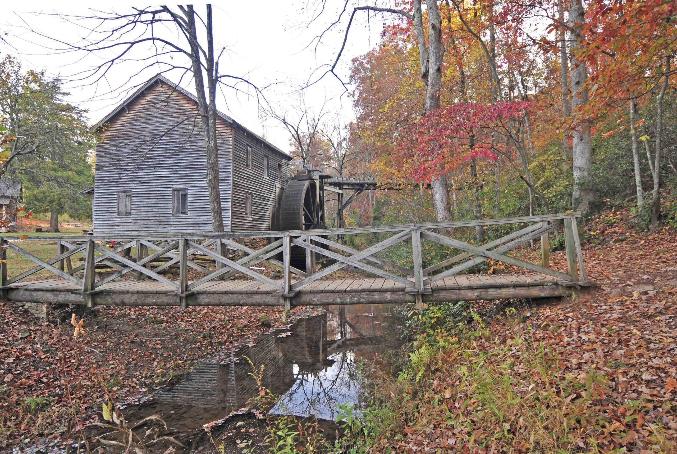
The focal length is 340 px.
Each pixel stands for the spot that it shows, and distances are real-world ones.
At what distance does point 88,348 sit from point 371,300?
4004 millimetres

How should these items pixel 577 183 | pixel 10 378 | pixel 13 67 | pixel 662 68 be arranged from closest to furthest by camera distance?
1. pixel 10 378
2. pixel 662 68
3. pixel 577 183
4. pixel 13 67

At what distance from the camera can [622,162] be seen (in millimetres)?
9023

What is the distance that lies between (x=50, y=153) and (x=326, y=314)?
1485 centimetres

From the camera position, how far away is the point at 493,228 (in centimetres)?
1078

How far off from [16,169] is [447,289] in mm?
15524

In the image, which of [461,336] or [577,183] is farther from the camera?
[577,183]

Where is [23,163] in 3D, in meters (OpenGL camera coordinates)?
(-18.11, 3.67, -19.83)

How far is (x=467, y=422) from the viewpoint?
10.5ft

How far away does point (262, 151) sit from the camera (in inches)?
774

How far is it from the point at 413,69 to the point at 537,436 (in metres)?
15.8

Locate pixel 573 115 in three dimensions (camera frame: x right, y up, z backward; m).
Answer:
(4.06, 1.92, -5.95)

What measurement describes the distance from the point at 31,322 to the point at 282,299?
15.9 feet

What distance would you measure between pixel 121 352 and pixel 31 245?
13.5m

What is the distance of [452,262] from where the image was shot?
5.64 meters

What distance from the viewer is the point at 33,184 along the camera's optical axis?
69.8ft

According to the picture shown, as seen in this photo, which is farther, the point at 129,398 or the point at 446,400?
the point at 129,398

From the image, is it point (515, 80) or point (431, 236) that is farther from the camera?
point (515, 80)

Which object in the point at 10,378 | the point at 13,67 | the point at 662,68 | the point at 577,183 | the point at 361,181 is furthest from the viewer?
the point at 361,181

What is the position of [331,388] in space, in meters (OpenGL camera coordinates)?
(-0.13, -2.80, -5.97)

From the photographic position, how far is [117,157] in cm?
1694

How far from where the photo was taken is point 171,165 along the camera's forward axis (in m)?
16.5

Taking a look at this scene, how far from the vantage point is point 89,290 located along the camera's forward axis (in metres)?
6.04
